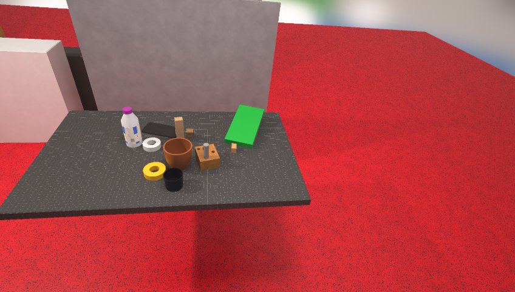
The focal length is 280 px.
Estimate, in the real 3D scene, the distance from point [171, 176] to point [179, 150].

115 mm

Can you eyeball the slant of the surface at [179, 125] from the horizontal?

89°

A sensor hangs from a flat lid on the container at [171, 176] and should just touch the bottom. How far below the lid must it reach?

41 mm

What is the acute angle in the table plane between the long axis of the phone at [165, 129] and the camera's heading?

84°

